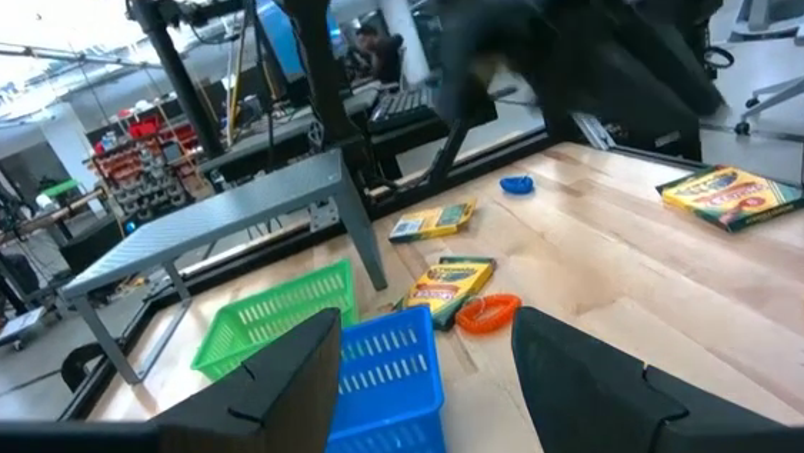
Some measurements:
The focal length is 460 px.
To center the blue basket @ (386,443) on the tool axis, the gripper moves 12 mm to the left and 144 mm down.
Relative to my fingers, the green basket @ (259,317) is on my left.
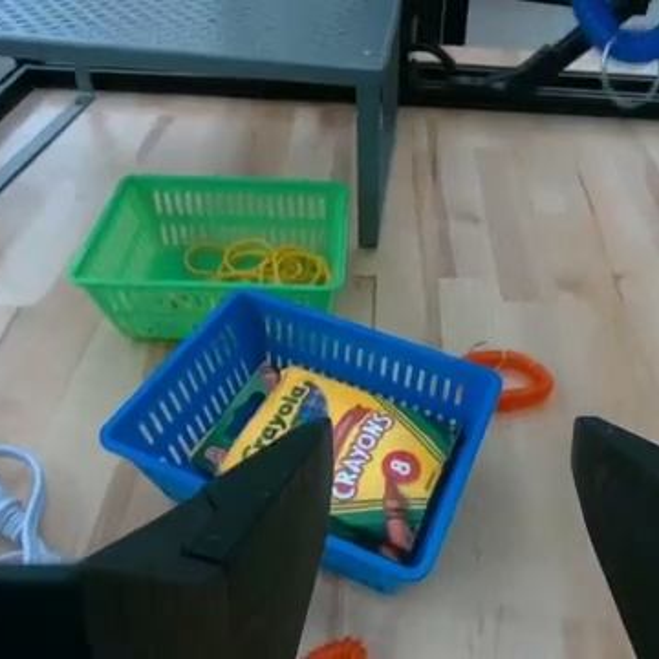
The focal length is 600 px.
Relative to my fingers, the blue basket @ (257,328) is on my left.
